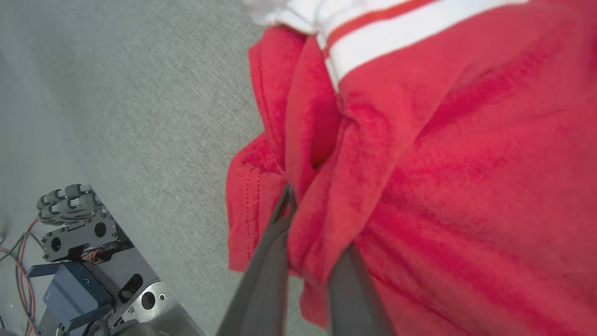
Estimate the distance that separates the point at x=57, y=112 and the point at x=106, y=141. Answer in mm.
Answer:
Around 71 mm
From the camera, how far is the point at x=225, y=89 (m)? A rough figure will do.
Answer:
Around 0.13 m
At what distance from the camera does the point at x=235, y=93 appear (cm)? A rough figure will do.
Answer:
Around 13 cm
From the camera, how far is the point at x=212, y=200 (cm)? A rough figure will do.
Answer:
Around 13 cm
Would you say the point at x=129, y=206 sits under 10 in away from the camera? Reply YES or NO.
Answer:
YES
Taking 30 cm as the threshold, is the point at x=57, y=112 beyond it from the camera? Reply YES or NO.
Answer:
NO
